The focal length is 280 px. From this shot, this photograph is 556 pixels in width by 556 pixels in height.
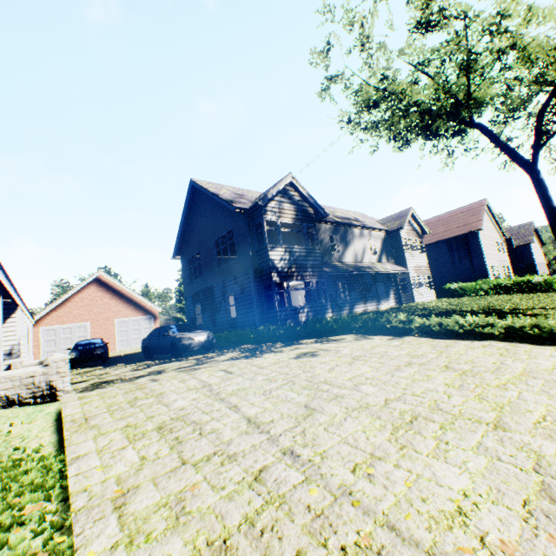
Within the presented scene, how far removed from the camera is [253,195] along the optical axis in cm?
2083

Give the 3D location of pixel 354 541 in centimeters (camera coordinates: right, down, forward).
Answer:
(57, 196, 206)

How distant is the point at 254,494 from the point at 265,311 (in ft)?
41.6

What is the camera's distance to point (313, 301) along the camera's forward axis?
16797 mm

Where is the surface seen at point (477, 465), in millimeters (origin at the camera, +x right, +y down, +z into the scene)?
(2000, 1878, 2789)

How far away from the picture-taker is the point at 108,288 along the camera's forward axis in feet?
88.9

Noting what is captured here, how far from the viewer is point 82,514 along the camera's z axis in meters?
2.58

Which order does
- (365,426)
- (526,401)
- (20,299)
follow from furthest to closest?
(20,299)
(526,401)
(365,426)

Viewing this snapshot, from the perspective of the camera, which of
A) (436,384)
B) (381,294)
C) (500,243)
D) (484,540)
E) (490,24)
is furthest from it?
(500,243)

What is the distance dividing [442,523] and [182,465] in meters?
2.63

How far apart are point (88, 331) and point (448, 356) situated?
28.7m

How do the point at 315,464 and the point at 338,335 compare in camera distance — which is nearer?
the point at 315,464

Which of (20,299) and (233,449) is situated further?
(20,299)

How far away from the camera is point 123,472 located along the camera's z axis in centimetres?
320

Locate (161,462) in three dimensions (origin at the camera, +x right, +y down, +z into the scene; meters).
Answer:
(-1.40, 2.21, 3.33)

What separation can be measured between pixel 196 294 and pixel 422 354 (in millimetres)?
17045

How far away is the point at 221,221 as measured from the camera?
17.8 m

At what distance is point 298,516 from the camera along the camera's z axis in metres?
2.34

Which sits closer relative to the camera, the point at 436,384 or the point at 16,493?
the point at 16,493

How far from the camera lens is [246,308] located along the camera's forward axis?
51.7ft

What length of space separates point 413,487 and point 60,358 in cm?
777

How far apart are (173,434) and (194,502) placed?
159cm

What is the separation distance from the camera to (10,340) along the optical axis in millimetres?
13641
